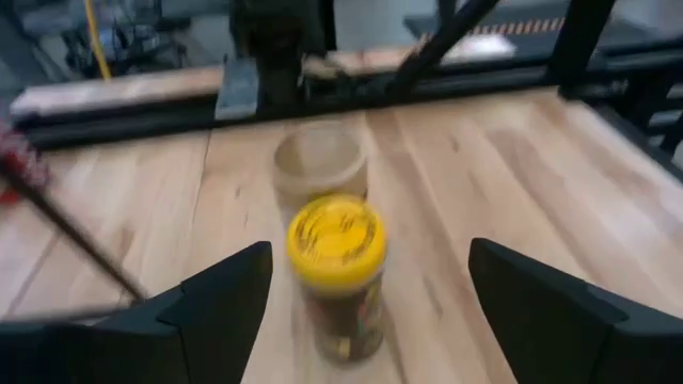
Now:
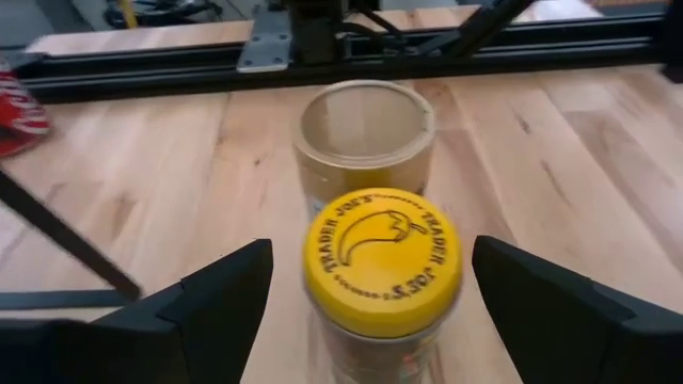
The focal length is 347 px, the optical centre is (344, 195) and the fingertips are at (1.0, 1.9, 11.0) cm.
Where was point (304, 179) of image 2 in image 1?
[279, 199]
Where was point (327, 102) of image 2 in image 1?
[291, 143]
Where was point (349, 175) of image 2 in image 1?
[310, 192]
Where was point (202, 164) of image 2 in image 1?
[190, 195]
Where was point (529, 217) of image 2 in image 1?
[459, 216]
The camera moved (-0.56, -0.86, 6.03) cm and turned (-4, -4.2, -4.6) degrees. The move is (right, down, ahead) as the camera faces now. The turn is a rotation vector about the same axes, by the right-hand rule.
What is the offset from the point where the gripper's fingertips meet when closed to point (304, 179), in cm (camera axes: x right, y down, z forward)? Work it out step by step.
In image 1: (279, 199)
Lens distortion: small
Without the rotation = (279, 199) rotated by (4, 4.2, 4.6) degrees = (306, 171)
Shift in y = 171 - 179 = -8 px, too small to triangulate
Estimated depth ≈ 13.9 cm
Right of the camera = (x - centre x) × depth / focal length = (304 - 344) × 13.9 / 347 = -1.6 cm
Down from the camera = (y - centre y) × depth / focal length = (179 - 195) × 13.9 / 347 = -0.6 cm
Offset = (right, down, depth) - fingertips = (-1.6, -0.6, 13.9) - (1.0, 1.9, 11.0) = (-2.6, -2.5, 2.9) cm
If I closed now, would that point be between the fingertips? no
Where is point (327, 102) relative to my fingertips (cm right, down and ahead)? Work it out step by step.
In image 1: (291, 143)
Lens distortion: small
Without the rotation = (291, 143) rotated by (4, 4.2, 4.6) degrees = (322, 115)
Shift in y = 115 - 102 = 13 px
Pixels from centre = 115 - 195 = -80 px
Depth = (focal length × move down - pixels from centre × move ahead) / shift = (347 × (-0.86) - (-80) × 6.03) / 13 = (-298.42 - (-482.4)) / 13 = 183.98 / 13 = 14.2 cm
Right of the camera = (x - centre x) × depth / focal length = (327 - 344) × 14.2 / 347 = -0.7 cm
Down from the camera = (y - centre y) × depth / focal length = (102 - 195) × 14.2 / 347 = -3.8 cm
Offset = (right, down, depth) - fingertips = (-0.7, -3.8, 14.2) - (1.0, 1.9, 11.0) = (-1.7, -5.7, 3.2) cm
If I closed now, would that point be between the fingertips? no
